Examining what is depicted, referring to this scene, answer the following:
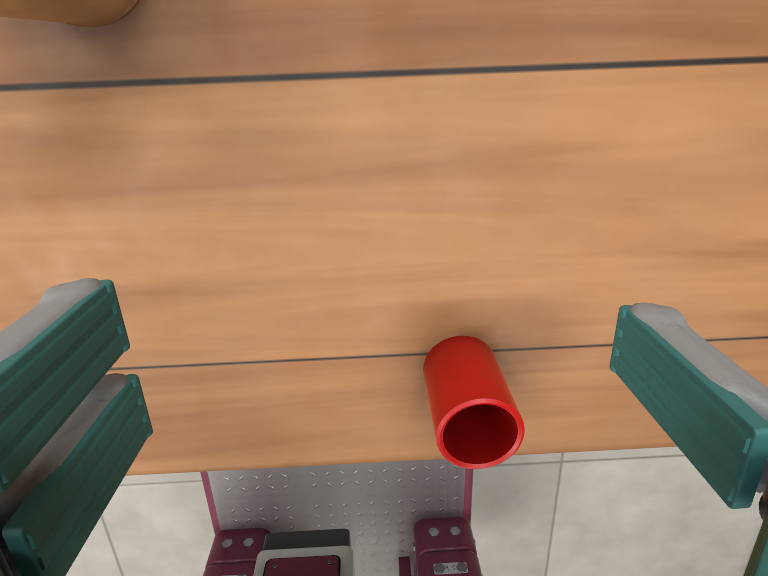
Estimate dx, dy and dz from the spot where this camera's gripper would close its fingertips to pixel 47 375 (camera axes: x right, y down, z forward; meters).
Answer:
(-0.061, 0.001, -0.035)

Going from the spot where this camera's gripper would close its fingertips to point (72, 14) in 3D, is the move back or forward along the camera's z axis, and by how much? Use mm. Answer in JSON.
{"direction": "forward", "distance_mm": 47}

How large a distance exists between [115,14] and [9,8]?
0.200 ft

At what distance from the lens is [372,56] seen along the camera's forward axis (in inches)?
8.62

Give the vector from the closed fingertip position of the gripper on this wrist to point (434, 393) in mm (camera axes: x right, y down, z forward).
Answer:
(26, 36, 118)

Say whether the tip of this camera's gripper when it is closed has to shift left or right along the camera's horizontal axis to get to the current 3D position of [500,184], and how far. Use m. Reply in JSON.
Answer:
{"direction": "right", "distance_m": 0.056}

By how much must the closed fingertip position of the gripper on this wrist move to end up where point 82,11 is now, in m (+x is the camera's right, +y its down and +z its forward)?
(-0.102, -0.111, 0.049)

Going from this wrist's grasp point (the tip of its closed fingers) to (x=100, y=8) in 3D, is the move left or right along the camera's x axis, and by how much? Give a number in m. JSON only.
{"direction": "left", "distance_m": 0.100}

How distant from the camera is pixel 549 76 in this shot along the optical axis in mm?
225

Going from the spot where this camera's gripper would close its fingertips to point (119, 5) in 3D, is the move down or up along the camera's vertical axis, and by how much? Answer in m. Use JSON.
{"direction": "up", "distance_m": 0.122}

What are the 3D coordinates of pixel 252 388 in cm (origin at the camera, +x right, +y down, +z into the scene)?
(-7.2, 5.5, 28.5)

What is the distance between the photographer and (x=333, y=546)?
553mm

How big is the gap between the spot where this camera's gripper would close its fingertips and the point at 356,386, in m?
0.161

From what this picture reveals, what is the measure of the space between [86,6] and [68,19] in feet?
0.036

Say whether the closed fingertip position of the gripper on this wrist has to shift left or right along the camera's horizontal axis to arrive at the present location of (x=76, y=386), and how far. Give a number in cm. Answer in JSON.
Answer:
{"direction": "left", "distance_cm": 6.0}

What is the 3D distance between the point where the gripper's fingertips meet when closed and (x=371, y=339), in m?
0.144

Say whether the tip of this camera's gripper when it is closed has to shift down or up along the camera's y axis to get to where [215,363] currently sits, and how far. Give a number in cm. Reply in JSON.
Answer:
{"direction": "down", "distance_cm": 2.5}

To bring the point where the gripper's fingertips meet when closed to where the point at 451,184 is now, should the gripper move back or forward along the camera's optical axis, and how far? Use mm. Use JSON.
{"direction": "forward", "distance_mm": 111}

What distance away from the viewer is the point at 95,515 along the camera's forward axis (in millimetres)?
110
